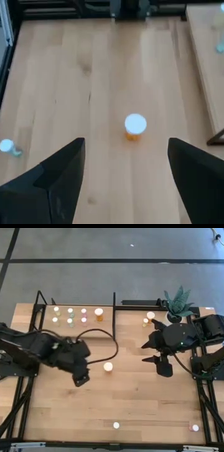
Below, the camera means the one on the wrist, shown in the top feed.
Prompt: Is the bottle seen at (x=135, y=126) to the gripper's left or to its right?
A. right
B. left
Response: A

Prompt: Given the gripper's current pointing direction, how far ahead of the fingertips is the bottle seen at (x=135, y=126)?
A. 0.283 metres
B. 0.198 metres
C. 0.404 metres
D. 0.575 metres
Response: A

